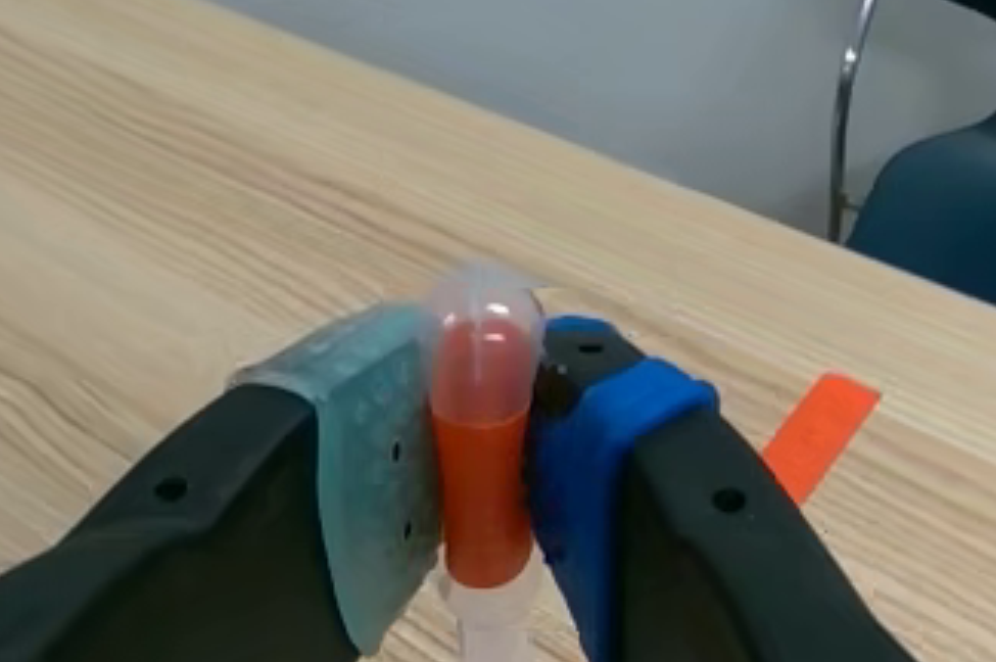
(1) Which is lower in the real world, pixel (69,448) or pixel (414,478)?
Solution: Pixel (69,448).
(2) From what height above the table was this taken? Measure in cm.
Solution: 26.3 centimetres.
